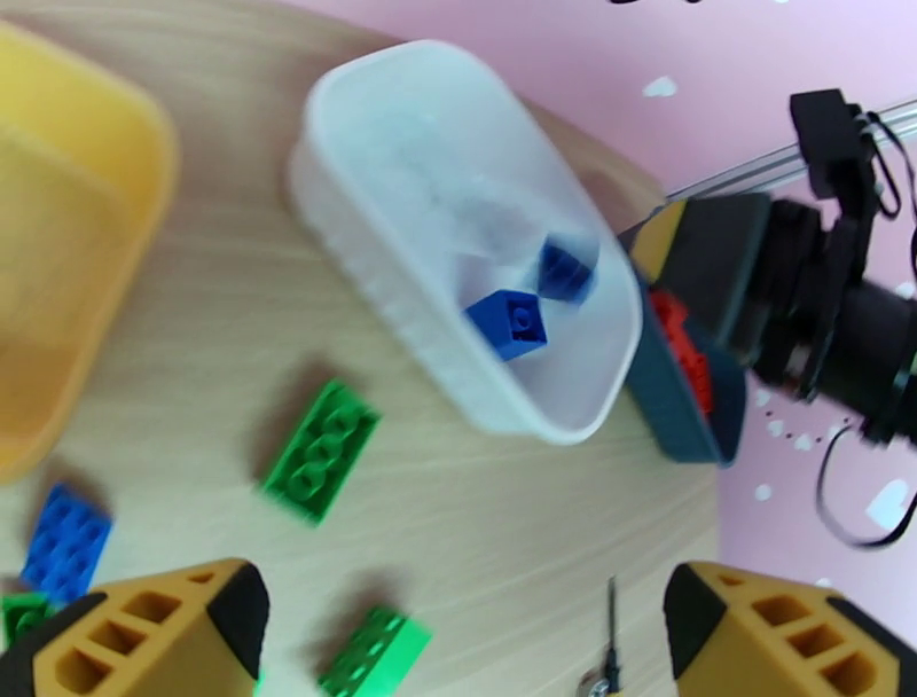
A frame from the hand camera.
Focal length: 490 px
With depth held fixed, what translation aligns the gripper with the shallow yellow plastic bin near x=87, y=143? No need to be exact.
174mm left; 104mm up
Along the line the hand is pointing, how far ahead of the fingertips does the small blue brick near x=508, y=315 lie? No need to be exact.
197mm
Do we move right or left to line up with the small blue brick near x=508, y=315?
Right
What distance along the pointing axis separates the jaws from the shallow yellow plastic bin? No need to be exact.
120mm
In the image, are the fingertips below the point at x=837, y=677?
No
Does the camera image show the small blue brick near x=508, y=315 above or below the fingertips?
Above
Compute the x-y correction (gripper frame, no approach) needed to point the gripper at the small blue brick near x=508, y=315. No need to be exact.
25mm right; 20mm down
